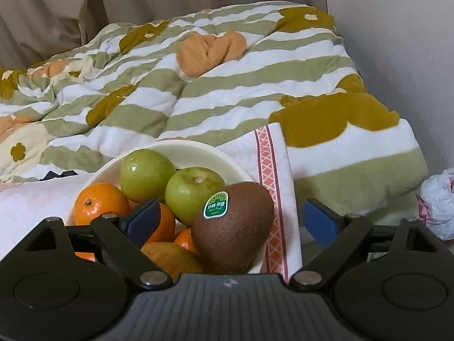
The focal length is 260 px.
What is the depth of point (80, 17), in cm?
103.1
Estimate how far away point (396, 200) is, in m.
0.405
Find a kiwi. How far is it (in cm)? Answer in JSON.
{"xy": [229, 238], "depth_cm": 15.8}
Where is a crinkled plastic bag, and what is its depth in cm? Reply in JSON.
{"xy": [448, 193], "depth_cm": 42.0}
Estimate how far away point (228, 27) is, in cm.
92.0
